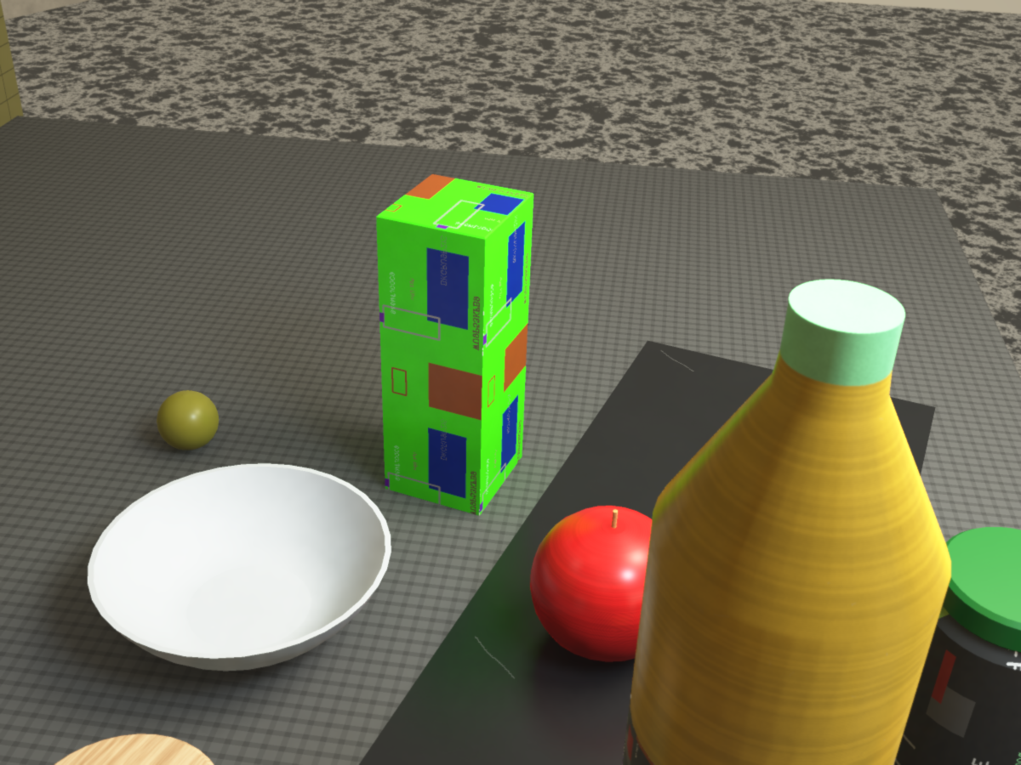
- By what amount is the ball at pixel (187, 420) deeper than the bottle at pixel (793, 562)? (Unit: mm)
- Approximately 439mm
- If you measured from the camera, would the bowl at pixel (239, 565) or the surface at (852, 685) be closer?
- The surface at (852, 685)
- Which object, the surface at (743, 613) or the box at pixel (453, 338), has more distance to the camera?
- The box at pixel (453, 338)
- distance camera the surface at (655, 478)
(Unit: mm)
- Approximately 761mm
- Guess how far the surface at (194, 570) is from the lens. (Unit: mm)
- Approximately 664mm
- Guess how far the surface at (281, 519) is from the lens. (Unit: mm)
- Approximately 687mm
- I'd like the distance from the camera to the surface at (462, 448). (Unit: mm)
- Approximately 701mm
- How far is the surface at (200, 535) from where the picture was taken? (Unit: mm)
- Approximately 675mm
